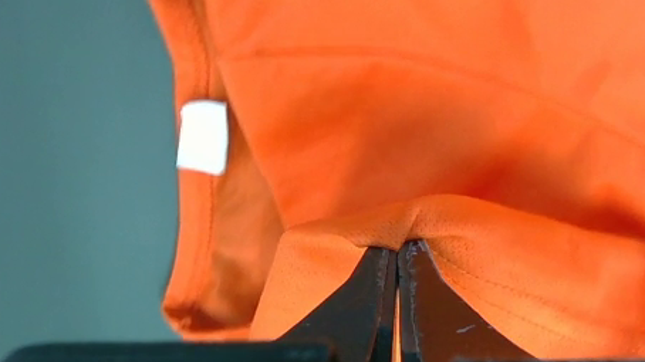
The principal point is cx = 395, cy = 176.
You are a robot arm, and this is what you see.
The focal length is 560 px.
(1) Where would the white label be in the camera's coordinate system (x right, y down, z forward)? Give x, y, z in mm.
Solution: [-67, -21, 195]
